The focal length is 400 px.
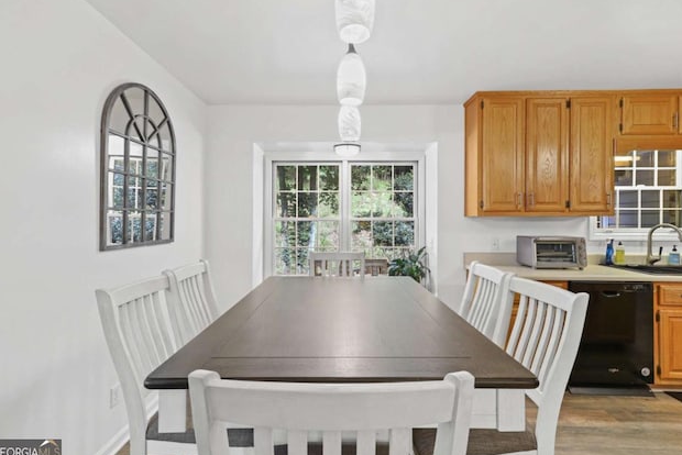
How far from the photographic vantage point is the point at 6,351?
148cm

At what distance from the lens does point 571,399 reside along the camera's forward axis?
2.79 meters

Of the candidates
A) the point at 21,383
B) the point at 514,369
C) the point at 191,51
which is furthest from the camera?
the point at 191,51

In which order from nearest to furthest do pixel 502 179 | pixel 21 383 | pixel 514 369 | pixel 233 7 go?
1. pixel 514 369
2. pixel 21 383
3. pixel 233 7
4. pixel 502 179

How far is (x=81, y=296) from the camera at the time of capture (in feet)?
6.30

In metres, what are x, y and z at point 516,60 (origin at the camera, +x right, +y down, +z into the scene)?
(1.17, -1.11, 2.64)

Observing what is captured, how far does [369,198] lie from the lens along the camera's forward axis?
427 cm

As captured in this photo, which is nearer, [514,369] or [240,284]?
[514,369]

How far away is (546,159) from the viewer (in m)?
3.22

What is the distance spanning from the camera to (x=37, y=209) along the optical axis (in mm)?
1640

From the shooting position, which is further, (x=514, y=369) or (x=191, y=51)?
(x=191, y=51)

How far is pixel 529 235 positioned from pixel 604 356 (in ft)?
3.63

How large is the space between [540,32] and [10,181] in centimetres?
266

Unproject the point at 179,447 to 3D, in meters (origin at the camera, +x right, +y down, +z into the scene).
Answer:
(-0.52, 0.71, 1.28)

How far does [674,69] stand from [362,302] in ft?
9.41

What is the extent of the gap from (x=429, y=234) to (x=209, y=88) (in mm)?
2397

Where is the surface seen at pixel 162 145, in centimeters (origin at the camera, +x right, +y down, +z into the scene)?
(-122, -56, 272)

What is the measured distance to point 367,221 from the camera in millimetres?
4252

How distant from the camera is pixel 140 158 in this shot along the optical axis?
95.8 inches

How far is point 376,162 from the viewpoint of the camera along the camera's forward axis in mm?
4261

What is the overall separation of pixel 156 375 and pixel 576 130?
3467 millimetres

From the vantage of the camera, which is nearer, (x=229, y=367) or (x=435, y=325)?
(x=229, y=367)

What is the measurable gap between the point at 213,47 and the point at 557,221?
3.11 m
